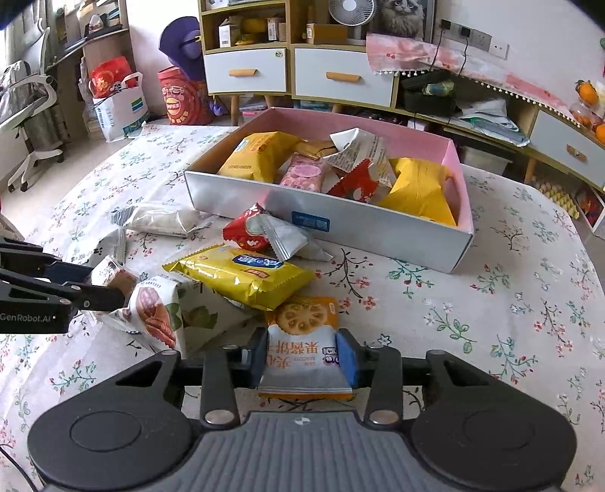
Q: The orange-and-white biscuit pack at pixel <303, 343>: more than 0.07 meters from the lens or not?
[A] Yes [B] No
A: A
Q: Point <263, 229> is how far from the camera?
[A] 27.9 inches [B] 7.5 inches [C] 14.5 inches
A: B
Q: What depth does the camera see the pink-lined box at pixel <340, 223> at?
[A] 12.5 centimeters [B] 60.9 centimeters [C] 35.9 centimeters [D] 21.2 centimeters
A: D
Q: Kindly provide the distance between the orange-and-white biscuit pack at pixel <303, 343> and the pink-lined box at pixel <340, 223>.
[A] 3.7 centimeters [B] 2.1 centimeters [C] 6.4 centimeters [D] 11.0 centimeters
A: D
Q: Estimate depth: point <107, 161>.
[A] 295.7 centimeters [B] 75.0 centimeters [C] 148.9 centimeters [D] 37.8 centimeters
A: D
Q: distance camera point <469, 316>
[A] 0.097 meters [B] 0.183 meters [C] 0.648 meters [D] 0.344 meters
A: B
